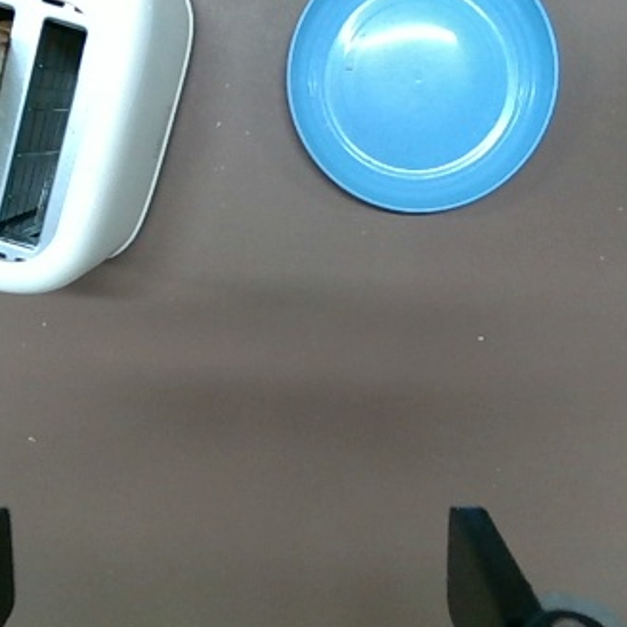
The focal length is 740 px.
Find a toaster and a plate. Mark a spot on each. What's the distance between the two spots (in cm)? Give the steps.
Toaster: pixel (96, 14), depth ≈ 40.4 cm
Plate: pixel (423, 48), depth ≈ 55.3 cm
Difference in the image plane ≈ 20.9 cm
Depth difference = 55.3 - 40.4 = 14.9 cm
Distance = √(difference in the image plane² + depth difference²) = √(20.9² + 14.9²) = 25.7 cm
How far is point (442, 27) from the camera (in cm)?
55.0
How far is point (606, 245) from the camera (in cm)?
58.4
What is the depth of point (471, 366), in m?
0.601
